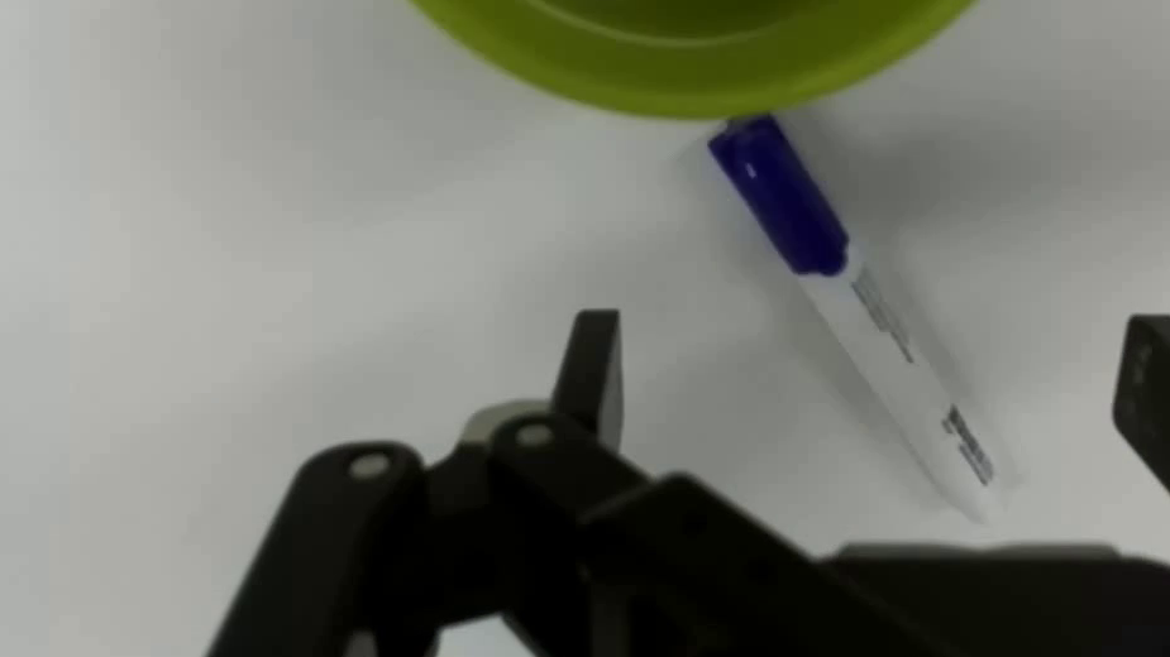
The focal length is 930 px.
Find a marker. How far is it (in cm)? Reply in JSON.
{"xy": [946, 431], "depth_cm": 24.7}
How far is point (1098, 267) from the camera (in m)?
0.229
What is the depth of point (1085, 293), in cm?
23.3
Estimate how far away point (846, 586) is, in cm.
8.0
